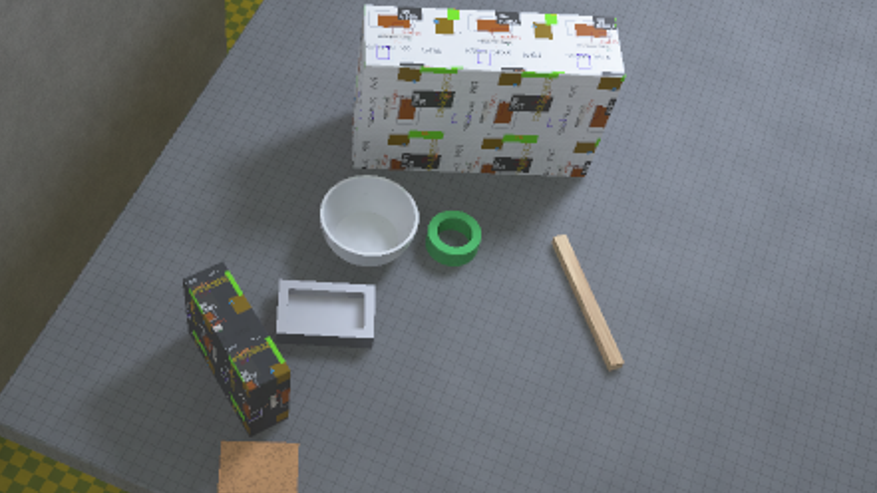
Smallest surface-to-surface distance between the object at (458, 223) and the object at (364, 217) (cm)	1.3cm
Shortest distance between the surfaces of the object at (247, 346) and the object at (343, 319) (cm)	2.4cm
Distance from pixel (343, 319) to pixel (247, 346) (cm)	13.0cm
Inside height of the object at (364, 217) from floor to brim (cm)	3.5cm
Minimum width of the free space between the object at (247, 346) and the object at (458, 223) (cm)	18.9cm
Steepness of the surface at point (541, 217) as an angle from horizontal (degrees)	0°
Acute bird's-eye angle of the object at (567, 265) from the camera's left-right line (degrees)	72°
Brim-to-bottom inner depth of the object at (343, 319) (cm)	1.0cm
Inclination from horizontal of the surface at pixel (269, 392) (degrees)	89°
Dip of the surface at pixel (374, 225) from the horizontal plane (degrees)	1°
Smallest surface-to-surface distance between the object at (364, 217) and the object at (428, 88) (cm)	3.6cm
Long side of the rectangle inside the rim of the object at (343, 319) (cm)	6.5cm
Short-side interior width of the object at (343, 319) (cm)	3.6cm
